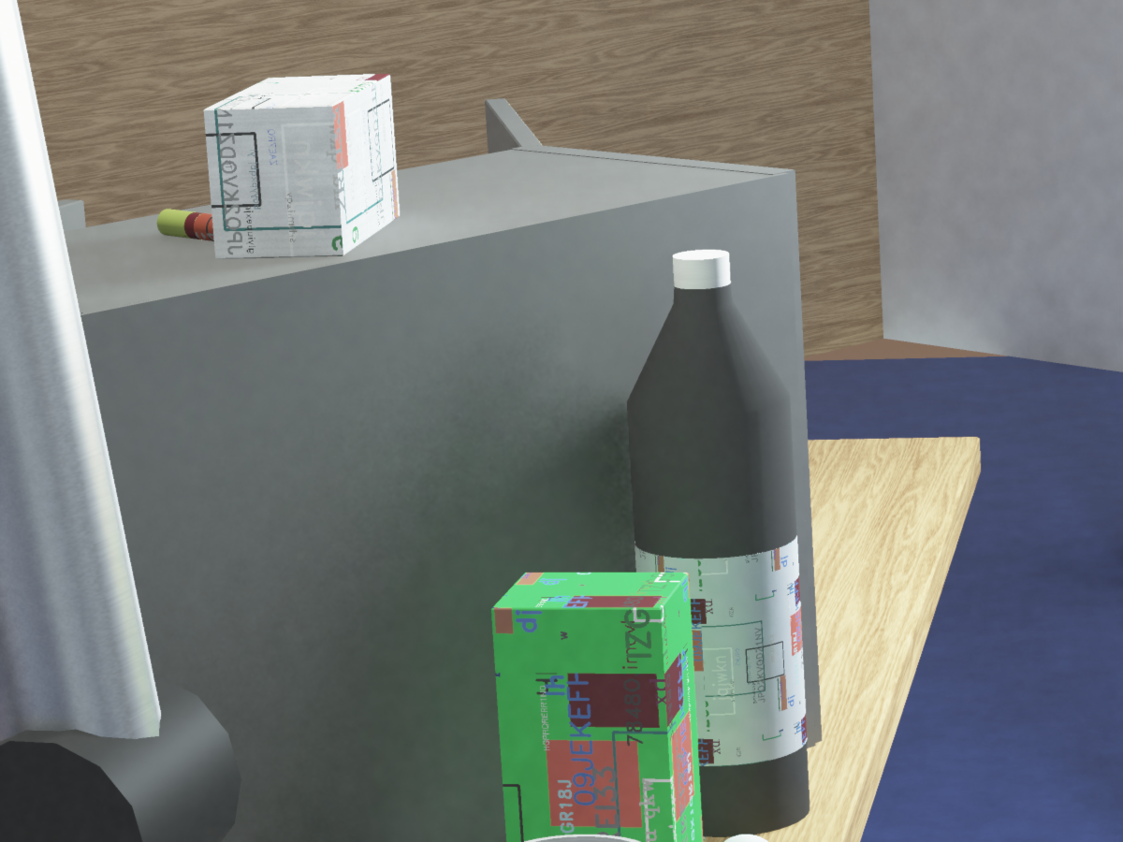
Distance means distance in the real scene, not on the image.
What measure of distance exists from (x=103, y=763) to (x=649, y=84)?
459.8 centimetres

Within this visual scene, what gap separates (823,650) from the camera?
2408 millimetres

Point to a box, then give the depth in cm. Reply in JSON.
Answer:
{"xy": [301, 166], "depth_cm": 194.7}

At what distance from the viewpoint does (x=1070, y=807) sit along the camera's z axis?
405.0 cm

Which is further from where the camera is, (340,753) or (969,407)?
(969,407)

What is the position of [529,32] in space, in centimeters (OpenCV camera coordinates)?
(-5.1, -61.3, 601.9)

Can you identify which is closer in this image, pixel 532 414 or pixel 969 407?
pixel 532 414

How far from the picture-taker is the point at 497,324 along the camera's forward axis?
200.9 centimetres

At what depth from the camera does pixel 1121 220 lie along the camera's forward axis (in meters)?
6.179

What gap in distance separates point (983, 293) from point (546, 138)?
85.6cm

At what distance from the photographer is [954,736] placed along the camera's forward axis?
432.4 cm

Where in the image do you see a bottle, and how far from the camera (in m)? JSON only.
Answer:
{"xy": [726, 544], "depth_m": 2.023}

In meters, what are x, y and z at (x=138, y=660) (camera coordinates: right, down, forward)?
(-0.189, 0.107, 1.710)

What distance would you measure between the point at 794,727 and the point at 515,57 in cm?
401.6

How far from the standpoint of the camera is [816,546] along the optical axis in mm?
2671

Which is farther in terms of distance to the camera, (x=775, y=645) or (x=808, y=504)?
(x=808, y=504)

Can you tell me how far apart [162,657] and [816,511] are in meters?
0.967

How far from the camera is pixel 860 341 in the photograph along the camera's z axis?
6600 mm

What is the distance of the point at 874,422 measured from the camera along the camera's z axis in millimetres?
5975
